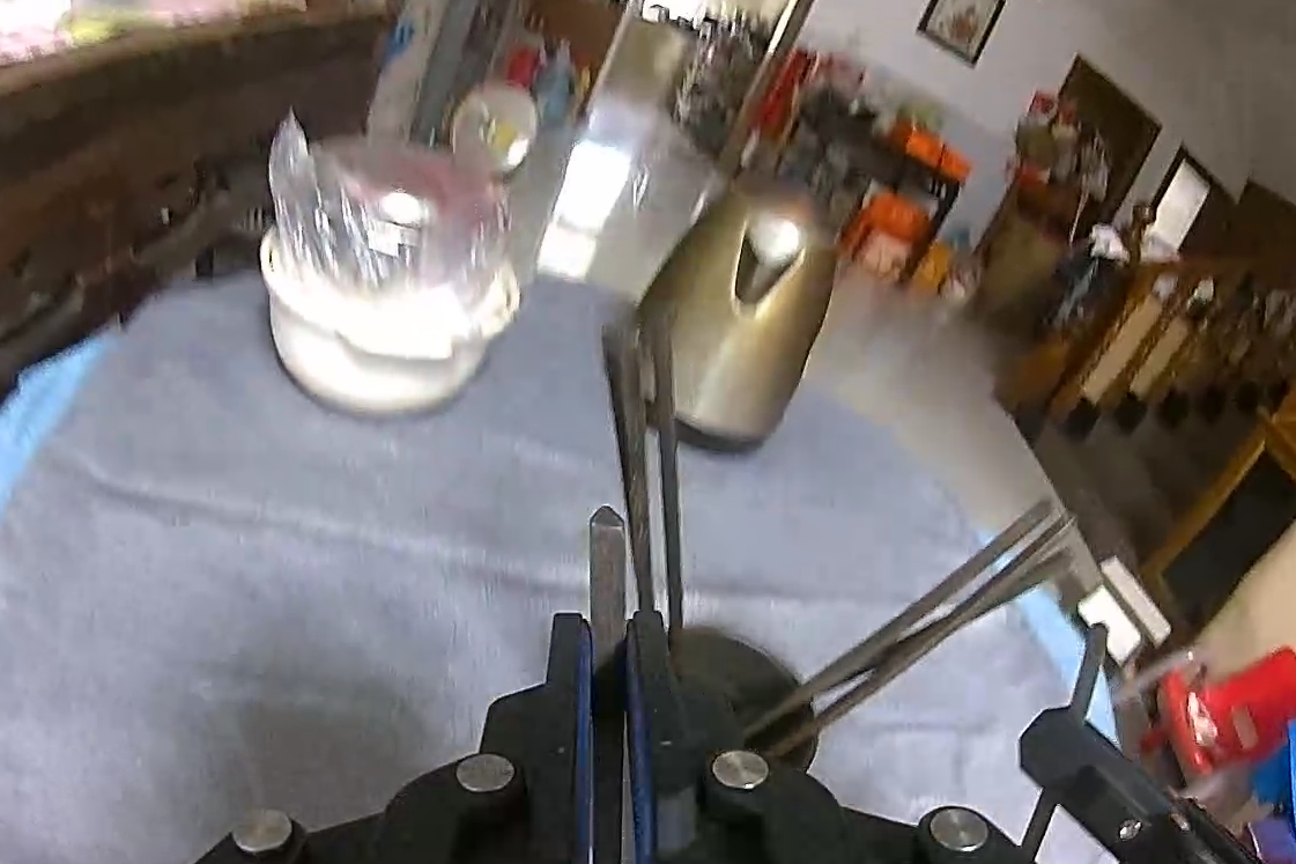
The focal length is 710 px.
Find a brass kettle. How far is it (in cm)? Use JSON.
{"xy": [741, 295], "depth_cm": 50.8}
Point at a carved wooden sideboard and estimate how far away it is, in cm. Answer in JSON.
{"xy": [15, 259], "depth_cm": 32.3}
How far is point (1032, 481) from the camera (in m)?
2.461
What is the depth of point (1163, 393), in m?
2.619
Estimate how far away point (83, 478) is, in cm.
32.5
